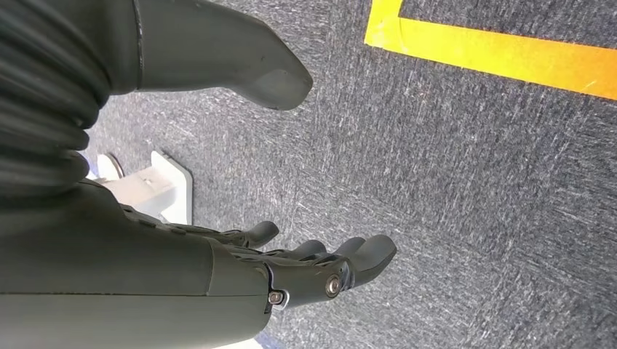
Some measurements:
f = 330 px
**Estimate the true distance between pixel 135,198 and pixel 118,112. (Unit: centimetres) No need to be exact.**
The distance separating pixel 135,198 and pixel 118,112 is roughly 65 cm.

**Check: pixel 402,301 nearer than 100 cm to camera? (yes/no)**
yes

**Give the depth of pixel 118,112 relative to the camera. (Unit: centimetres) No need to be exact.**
The camera sees pixel 118,112 at a depth of 157 cm.

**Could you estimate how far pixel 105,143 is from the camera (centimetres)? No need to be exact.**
Along the camera's viewing axis, pixel 105,143 is 184 cm out.

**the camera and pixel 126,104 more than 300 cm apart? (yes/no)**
no

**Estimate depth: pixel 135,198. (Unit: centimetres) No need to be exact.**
Pixel 135,198 appears at a camera distance of 115 cm.

